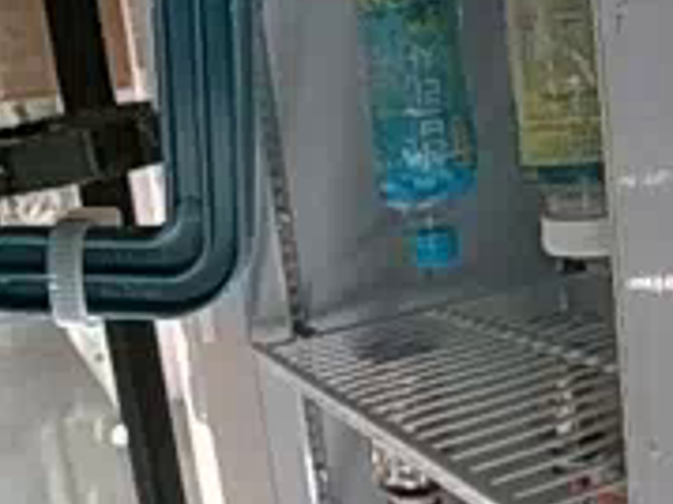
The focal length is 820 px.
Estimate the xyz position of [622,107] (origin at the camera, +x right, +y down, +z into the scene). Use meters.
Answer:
(0.062, -0.032, 0.187)

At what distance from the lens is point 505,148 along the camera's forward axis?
0.75 metres

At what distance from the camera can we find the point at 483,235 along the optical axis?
0.75 meters

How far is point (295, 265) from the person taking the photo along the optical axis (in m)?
0.67

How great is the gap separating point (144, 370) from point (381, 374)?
198 millimetres

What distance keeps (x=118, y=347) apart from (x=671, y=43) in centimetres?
56.5

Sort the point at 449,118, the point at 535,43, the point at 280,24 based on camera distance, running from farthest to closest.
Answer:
the point at 280,24 > the point at 449,118 > the point at 535,43

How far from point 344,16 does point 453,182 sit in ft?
0.79

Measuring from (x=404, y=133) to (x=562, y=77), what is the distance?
0.15 meters

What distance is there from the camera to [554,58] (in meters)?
0.34

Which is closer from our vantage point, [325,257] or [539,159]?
[539,159]

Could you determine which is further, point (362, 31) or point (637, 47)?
point (362, 31)

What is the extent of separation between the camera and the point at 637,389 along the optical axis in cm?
19.8

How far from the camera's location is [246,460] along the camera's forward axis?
26.52 inches

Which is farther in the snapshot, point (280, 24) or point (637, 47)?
point (280, 24)

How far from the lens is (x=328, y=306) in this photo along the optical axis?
0.69 meters

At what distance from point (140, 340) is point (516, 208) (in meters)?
0.36

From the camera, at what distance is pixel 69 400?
2.349 feet

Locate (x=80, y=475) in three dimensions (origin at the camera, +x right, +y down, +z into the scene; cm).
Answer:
(-23.7, 20.8, 73.0)

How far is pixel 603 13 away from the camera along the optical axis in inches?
7.34

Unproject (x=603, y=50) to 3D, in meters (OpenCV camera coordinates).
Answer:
(0.059, -0.045, 0.189)

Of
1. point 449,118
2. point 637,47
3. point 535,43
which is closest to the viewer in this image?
point 637,47

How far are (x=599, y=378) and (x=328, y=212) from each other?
244 millimetres
